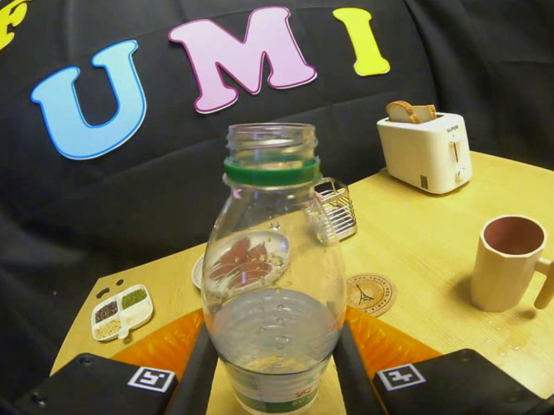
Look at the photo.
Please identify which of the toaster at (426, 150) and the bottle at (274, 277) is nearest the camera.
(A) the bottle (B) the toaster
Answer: A
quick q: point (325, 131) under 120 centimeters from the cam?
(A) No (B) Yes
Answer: B
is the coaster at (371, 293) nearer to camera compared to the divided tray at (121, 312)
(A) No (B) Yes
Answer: B
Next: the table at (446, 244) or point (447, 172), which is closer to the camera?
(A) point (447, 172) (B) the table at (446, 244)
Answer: B
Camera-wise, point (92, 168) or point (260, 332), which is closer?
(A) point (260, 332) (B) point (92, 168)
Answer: A
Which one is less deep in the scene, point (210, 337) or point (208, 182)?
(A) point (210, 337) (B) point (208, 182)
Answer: A
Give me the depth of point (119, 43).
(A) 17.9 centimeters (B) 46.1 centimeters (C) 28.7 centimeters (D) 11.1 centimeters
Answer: B
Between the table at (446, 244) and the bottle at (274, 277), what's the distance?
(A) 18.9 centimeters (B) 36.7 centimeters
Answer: B
